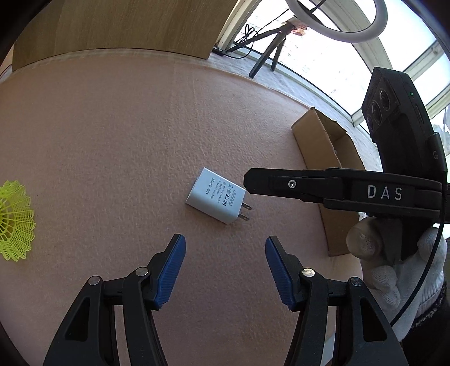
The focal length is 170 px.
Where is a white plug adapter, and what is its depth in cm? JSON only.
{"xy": [215, 199], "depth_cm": 14.8}
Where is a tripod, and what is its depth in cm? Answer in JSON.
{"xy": [267, 56], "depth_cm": 31.8}
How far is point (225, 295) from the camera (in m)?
0.138
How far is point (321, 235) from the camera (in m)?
0.229
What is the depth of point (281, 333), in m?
0.140
